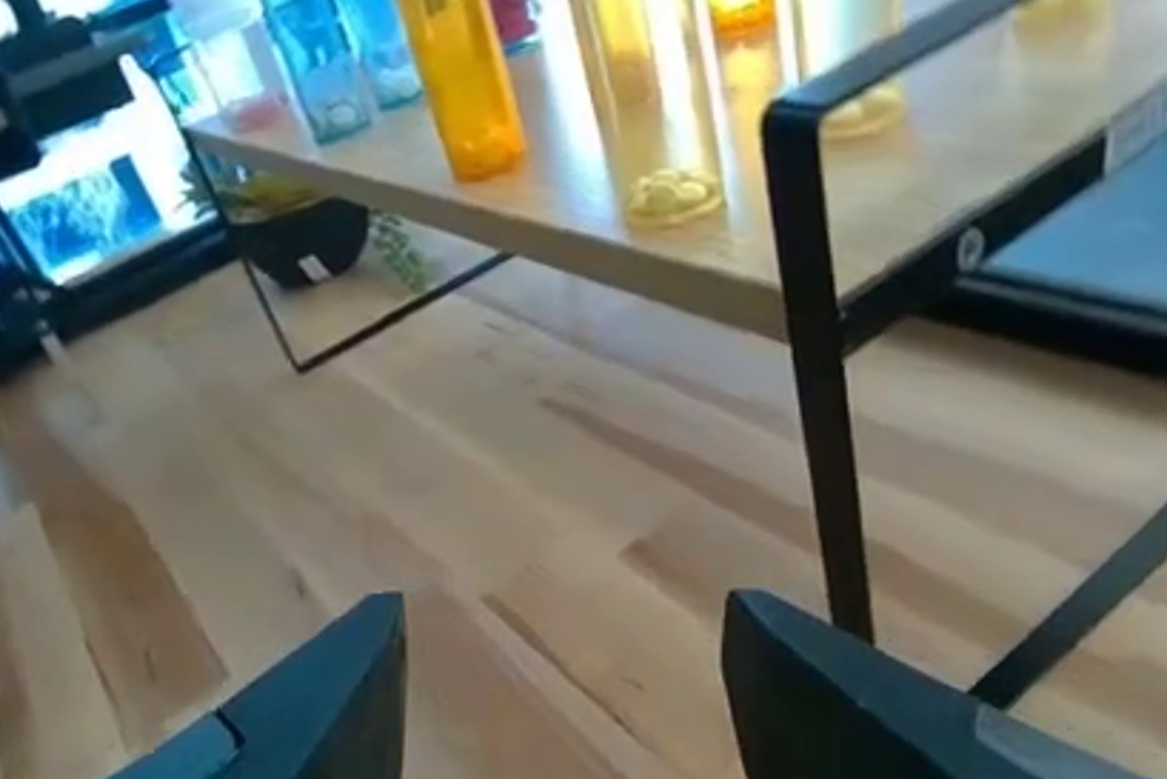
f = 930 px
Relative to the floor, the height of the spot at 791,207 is seventeen centimetres.
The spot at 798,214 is sixteen centimetres above the floor.
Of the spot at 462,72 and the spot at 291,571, the spot at 462,72 is higher.
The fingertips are fifteen centimetres off the floor.
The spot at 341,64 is seventeen centimetres above the floor.
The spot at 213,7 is nineteen centimetres above the floor.
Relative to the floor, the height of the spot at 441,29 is nineteen centimetres.
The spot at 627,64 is sixteen centimetres above the floor.
